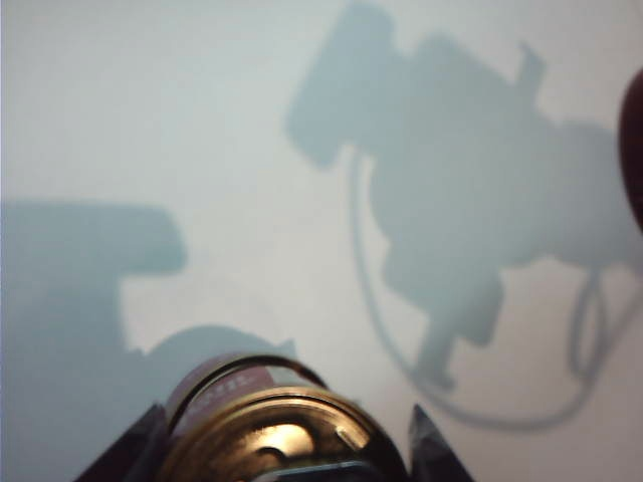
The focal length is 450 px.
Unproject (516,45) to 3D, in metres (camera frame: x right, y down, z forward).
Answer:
(0.106, -0.111, 0.259)

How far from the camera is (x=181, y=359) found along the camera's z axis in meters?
0.166

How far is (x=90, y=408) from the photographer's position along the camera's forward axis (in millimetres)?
154

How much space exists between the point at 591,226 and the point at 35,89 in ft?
0.894

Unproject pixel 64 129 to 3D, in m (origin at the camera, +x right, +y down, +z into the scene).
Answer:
(-0.095, -0.041, 0.165)

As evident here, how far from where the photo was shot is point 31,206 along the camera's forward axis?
157mm

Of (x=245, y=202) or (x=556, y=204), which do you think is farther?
(x=556, y=204)

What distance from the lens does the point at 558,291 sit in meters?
0.240

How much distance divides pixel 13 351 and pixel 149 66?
0.114 m

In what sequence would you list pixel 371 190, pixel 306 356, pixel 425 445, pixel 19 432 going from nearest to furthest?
pixel 425 445, pixel 19 432, pixel 306 356, pixel 371 190

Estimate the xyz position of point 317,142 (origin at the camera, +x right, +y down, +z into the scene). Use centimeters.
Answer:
(-0.5, -4.4, 20.2)

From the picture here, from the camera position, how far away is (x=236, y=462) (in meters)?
0.088

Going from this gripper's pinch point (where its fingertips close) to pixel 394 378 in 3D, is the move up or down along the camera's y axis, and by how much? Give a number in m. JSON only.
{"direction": "down", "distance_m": 0.021}

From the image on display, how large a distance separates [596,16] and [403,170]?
0.622ft

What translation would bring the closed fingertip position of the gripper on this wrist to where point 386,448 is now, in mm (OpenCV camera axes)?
(21, 5, 1)

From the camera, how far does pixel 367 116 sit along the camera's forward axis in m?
0.214

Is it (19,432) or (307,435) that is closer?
(307,435)

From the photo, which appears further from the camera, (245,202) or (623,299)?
(623,299)

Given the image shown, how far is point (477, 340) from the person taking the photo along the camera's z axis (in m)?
0.216

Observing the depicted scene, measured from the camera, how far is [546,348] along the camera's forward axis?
230 millimetres

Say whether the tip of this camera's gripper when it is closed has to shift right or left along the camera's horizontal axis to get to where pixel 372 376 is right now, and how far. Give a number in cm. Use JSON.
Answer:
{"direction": "right", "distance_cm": 2.7}

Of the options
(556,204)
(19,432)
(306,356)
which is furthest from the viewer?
(556,204)

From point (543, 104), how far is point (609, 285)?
108mm

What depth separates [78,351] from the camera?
155 millimetres

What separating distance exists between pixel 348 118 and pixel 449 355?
118 mm

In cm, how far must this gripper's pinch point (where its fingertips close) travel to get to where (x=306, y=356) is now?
8.9
